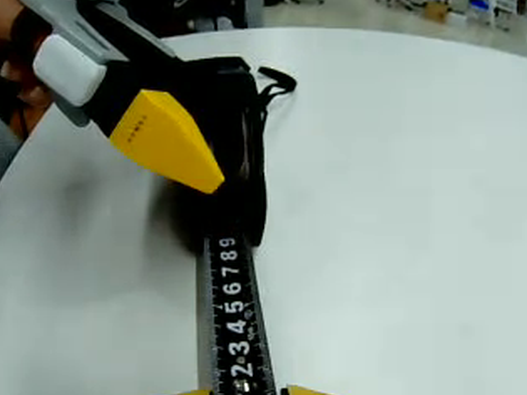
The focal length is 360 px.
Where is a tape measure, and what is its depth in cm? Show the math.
Location: (231, 313)
Edges: (208, 335), (263, 326)
Size in the image = sqrt((263 - 208)^2 + (335 - 326)^2) = 56 px
Actual size ≈ 2.2 cm
Distance = focal length * actual size / size in the image = 360 * 2.2 / 56 = 14.1 cm
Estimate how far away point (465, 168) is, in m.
0.24
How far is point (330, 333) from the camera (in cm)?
15.5
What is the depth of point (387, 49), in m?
0.44
